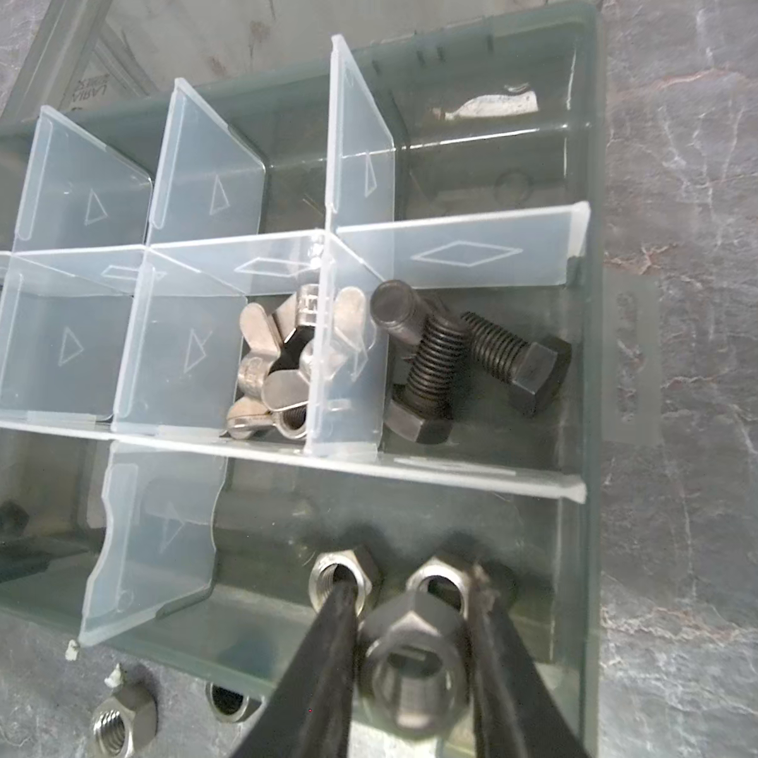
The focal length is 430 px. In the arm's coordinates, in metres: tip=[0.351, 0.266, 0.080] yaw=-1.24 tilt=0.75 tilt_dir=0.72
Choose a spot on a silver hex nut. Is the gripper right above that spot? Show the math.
Silver hex nut: pixel (414, 662)
Where the gripper would land: (404, 608)
Gap right in the picture ≈ 0.003 m
Gap up in the picture ≈ -0.010 m
Picture right, in the arm's axes = (cos(yaw), sin(yaw)) = (cos(-1.24), sin(-1.24)) = (0.325, -0.946)
Picture up, in the arm's axes = (-sin(yaw), cos(yaw)) = (0.946, 0.325)
Move = gap right × picture right + gap up × picture up = 0.003 × (0.325, -0.946) + (-0.010) × (0.946, 0.325) = (-0.008, -0.006) m
Target = tip + move = (0.351, 0.266) + (-0.008, -0.006) = (0.343, 0.260) m
Length of the move = √((-0.008)² + (-0.006)²) = 0.010 m
Lined up (within 0.02 m)? 0.010 < 0.02, so yes
